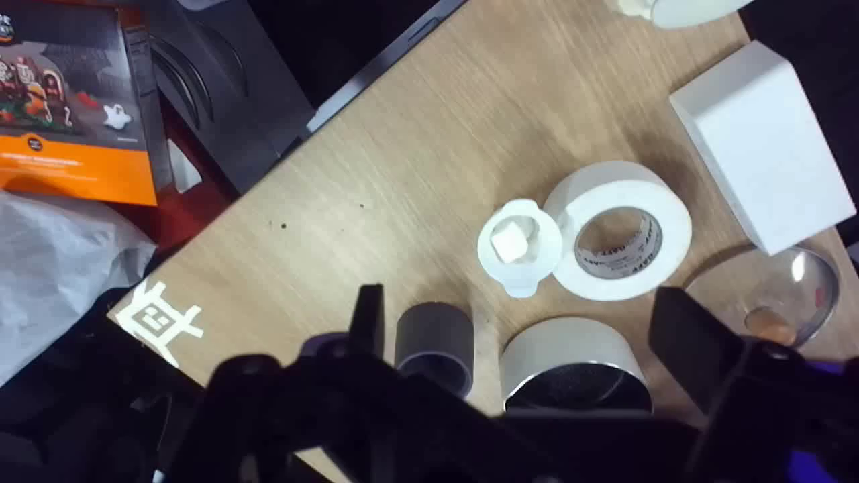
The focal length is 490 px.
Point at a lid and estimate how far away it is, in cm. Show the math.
Location: (520, 233)
Opposite edges: (491, 277), (549, 216)
Size in pixels = sqrt((549 - 491)^2 + (277 - 216)^2) = 84 px
True size: about 8.0 cm
Depth = focal length * true size / size in pixels = 490 * 8.0 / 84 = 46.7 cm
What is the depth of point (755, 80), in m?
0.392
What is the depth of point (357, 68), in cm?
125.8
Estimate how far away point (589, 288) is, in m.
0.507
